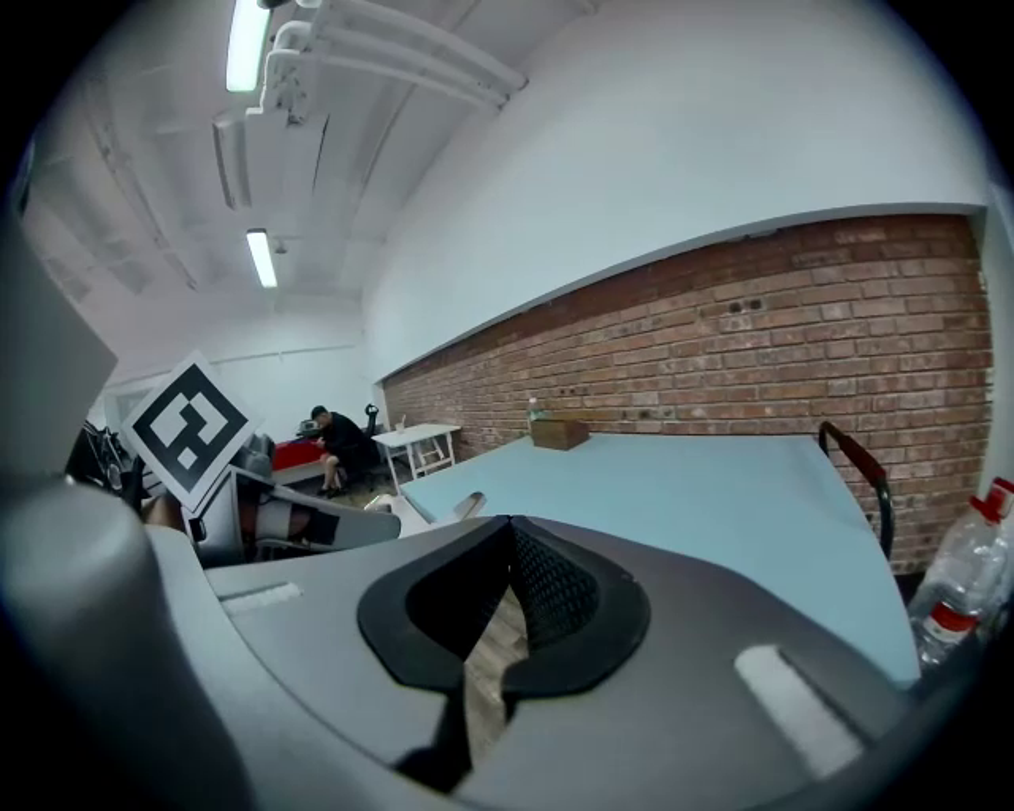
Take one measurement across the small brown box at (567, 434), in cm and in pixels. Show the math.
True span ≈ 24.1 cm
Opposite edges: (531, 434), (588, 434)
Span in pixels = 588 − 531 = 57 px
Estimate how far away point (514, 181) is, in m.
0.97
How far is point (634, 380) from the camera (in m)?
0.91
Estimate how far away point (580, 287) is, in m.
0.96
